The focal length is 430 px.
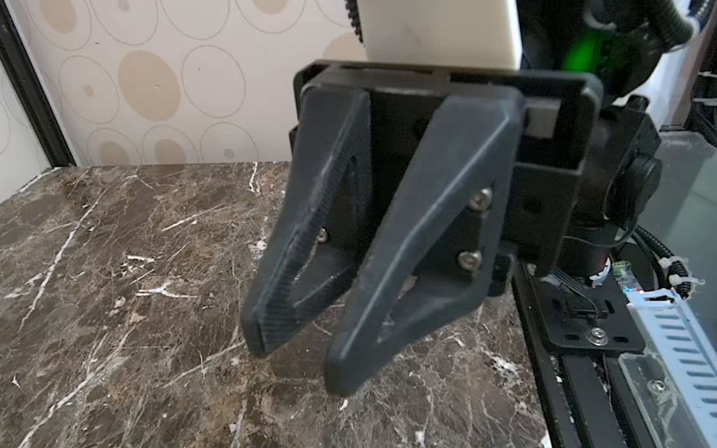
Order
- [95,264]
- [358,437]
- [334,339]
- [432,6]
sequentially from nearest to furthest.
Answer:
[334,339] < [432,6] < [358,437] < [95,264]

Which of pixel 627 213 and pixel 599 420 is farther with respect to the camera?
pixel 627 213

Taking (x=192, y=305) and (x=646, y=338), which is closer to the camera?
(x=646, y=338)

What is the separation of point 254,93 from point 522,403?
1.864 feet

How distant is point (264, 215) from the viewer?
1.780 feet

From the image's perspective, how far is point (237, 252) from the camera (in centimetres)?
48.5

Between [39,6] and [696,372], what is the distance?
904 millimetres

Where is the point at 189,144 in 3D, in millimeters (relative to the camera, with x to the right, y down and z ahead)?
(-299, -126, 750)

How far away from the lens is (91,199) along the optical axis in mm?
608

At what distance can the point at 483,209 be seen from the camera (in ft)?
0.436

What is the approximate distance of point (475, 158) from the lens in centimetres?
11.6

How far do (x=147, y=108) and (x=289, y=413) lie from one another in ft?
1.964

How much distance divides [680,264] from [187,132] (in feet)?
2.274

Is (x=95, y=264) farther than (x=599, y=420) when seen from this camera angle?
Yes

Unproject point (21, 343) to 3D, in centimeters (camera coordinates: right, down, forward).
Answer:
(-32.9, 10.9, 38.4)

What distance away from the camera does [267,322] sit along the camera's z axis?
0.104m

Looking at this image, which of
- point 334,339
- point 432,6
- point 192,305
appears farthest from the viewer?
point 192,305

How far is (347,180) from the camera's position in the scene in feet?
0.472

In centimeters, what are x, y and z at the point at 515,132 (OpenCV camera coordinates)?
(4.2, -2.2, 12.5)

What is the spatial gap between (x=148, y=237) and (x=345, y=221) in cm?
44.9

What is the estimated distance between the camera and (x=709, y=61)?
62.6cm

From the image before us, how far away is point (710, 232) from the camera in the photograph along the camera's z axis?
473 mm

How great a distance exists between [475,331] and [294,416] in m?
0.169
